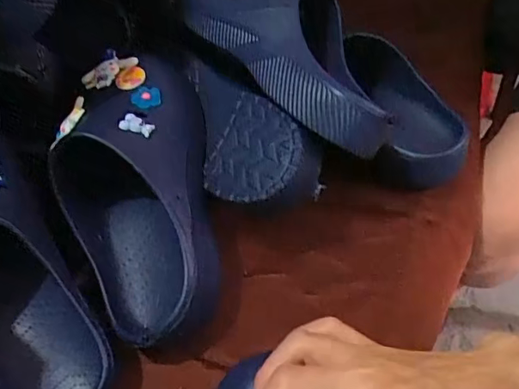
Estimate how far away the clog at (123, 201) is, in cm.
41.7
